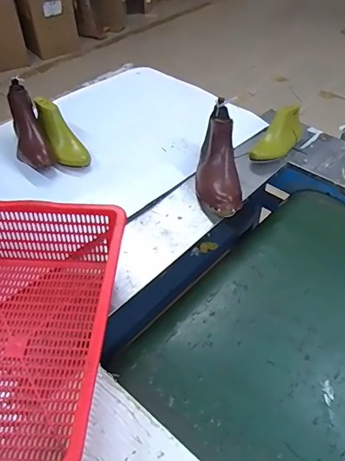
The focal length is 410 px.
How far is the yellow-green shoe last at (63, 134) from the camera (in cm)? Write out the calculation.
Endpoints: (33, 98), (82, 168)
Actual size ≈ 23.7 cm
Apparent size = sqrt((82 - 33)^2 + (168 - 98)^2) = 85 px
Distance = focal length * actual size / apparent size = 410 * 23.7 / 85 = 114.3 cm
